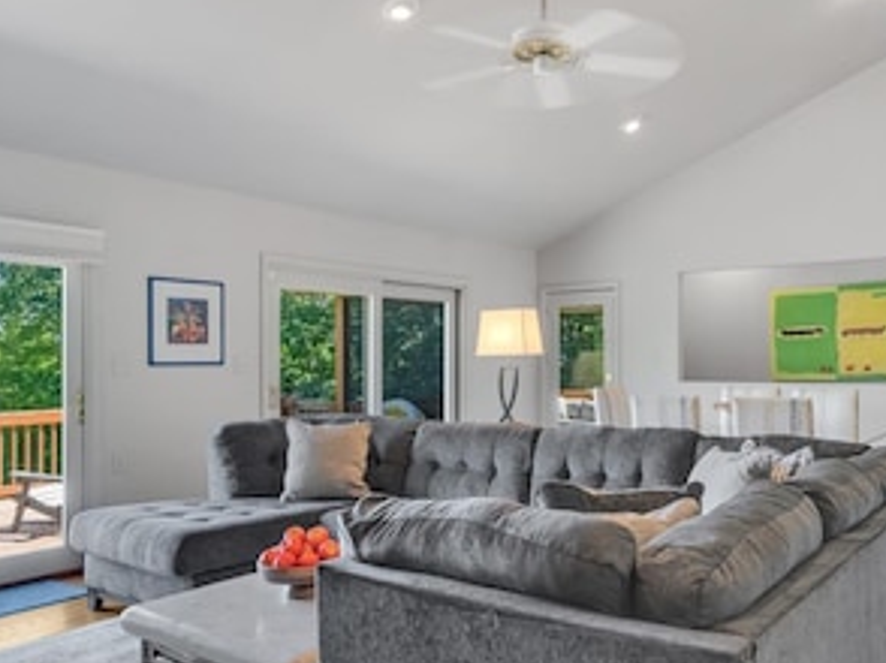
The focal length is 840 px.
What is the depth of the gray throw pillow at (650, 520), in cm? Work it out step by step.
Endpoints: (607, 520), (698, 501)
Actual size: about 22.9 cm
Size in the image = sqrt((698 - 607)^2 + (520 - 501)^2) = 93 px
Depth = focal length * actual size / size in the image = 840 * 22.9 / 93 = 206.8 cm
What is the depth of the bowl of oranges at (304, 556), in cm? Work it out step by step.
Endpoints: (320, 524), (279, 585)
Actual size: about 24.7 cm
Size in the image = sqrt((320 - 279)^2 + (585 - 524)^2) = 73 px
Depth = focal length * actual size / size in the image = 840 * 24.7 / 73 = 284.2 cm
